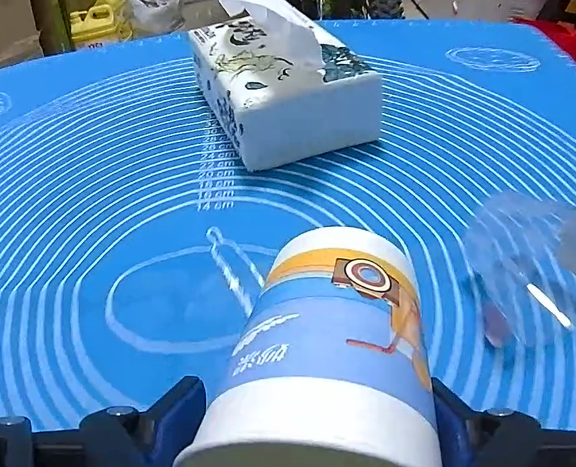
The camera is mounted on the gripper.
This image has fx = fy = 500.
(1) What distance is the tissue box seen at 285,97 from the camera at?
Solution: 26.8 centimetres
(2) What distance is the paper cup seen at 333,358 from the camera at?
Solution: 10.6 centimetres
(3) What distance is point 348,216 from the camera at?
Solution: 26.7 centimetres
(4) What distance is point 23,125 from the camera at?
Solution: 36.8 centimetres
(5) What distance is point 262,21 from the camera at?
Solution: 28.8 centimetres
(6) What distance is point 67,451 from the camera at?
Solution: 8.4 centimetres
